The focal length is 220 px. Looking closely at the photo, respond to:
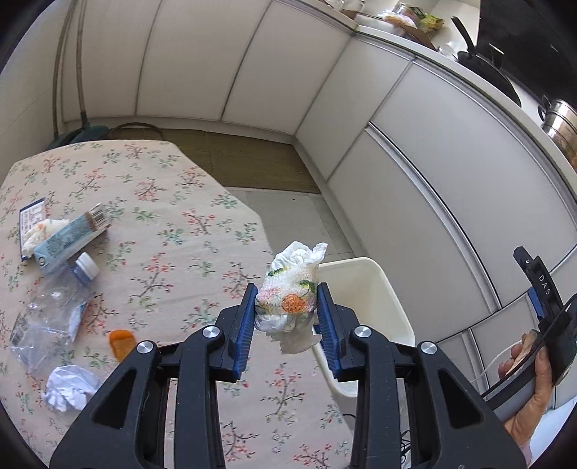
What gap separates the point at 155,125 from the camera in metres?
0.793

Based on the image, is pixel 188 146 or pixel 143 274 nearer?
pixel 143 274

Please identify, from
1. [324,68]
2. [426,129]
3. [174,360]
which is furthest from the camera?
[324,68]

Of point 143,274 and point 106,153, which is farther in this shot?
point 106,153

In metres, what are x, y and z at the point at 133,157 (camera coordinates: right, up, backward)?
(-0.297, 0.150, -0.331)

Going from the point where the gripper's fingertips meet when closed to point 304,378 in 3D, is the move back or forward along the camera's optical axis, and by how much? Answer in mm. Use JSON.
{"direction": "forward", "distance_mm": 118}

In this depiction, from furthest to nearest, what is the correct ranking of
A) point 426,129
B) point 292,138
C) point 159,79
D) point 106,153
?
point 292,138, point 159,79, point 426,129, point 106,153

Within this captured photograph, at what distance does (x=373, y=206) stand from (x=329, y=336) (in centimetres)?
71.2

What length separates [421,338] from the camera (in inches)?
21.50

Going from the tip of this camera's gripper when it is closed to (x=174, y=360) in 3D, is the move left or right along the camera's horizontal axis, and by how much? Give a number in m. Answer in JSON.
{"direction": "left", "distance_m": 0.041}

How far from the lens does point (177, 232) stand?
11.93 inches

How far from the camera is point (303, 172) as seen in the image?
3.516ft

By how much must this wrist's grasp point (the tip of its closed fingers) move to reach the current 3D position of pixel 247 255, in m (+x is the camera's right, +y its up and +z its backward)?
(-0.062, 0.006, -0.202)

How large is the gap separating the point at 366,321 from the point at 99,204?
55.1 centimetres

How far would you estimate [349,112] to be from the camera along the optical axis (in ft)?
2.544

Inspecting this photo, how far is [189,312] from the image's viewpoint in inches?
9.57

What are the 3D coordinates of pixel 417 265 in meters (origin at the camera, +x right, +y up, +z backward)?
(0.384, -0.087, -0.581)

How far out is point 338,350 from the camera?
6.9 cm

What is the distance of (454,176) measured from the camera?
464 mm

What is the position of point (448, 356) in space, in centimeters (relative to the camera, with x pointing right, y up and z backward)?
(46.7, -35.1, -45.3)

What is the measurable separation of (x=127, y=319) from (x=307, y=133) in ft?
3.494

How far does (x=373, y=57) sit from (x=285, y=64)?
0.375m

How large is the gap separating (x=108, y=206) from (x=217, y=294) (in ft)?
0.735

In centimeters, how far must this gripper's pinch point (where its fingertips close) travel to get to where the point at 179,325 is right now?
17.8

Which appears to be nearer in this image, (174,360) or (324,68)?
(174,360)

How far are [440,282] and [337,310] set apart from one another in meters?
0.590

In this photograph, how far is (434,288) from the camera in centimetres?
52.9
